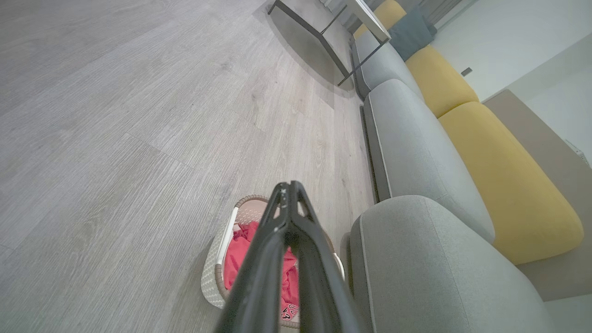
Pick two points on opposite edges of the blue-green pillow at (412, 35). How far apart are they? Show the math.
True span ~ 43.6 cm
Endpoints: (400, 19), (421, 48)
Span in pixels = sqrt((421 - 400)**2 + (48 - 19)**2) = 36 px
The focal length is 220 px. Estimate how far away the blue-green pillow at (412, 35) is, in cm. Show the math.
Depth = focal length * true span / span in pixels = 220 * 43.6 / 36 = 266.4 cm
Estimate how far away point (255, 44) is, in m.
1.238
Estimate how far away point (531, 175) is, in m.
1.213
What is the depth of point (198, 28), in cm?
97.7
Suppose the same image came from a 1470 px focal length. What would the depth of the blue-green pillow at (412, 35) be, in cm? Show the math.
Depth = focal length * true span / span in pixels = 1470 * 43.6 / 36 = 1780.3 cm
